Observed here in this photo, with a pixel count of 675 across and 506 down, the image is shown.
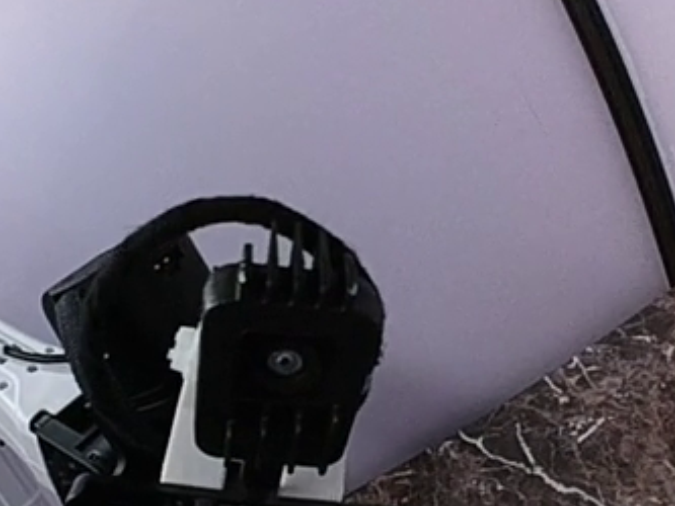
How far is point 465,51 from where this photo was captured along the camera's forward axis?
746 mm

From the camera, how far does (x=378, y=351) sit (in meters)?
0.15

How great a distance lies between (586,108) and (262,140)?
1.295ft

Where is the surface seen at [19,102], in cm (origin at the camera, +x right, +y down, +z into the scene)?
(-31.7, -15.6, 63.9)

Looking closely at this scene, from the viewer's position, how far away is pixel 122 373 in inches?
9.24

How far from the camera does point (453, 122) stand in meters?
0.76

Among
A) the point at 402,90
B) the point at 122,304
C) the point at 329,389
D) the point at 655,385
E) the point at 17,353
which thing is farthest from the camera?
the point at 402,90

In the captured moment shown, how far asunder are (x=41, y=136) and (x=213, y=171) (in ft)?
0.59

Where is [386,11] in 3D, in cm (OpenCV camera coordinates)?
(5.8, -25.8, 71.8)

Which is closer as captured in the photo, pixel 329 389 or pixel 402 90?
pixel 329 389

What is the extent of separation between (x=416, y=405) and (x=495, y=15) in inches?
17.84

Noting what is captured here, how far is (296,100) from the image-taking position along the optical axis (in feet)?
2.33

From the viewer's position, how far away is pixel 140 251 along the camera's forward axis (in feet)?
0.76

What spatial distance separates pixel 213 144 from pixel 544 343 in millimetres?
456

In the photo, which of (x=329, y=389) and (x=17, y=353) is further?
(x=17, y=353)

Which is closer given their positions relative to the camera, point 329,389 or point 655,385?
point 329,389

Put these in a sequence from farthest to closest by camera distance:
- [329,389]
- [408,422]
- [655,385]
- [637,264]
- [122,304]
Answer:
[637,264], [408,422], [655,385], [122,304], [329,389]

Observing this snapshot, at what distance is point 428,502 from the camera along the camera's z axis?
0.67 m

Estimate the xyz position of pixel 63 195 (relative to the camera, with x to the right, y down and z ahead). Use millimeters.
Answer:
(-276, -60, 665)

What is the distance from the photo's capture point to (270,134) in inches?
27.86

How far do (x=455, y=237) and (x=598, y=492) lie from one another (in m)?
0.32

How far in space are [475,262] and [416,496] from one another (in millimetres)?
267

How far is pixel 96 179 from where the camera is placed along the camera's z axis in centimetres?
67.1
